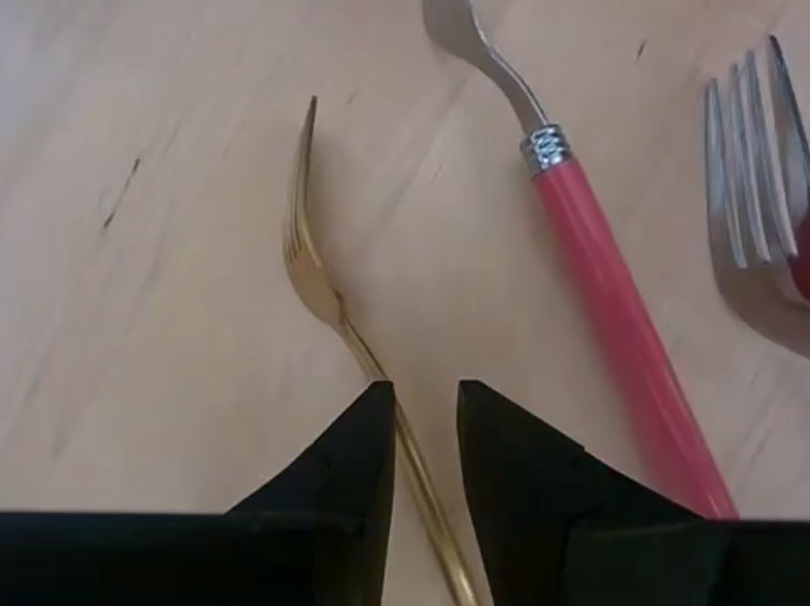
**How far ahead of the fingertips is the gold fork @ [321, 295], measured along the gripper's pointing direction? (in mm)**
31 millimeters

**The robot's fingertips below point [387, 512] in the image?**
no

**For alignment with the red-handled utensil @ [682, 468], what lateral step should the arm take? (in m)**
0.055 meters right

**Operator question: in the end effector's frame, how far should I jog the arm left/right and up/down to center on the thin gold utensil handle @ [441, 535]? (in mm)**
6 millimeters right, 40 millimeters down

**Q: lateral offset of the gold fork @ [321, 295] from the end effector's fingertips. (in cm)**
2.3 centimeters left

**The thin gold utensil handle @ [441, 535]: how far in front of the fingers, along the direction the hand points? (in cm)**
0.7 centimeters

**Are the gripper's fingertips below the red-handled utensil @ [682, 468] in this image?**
no

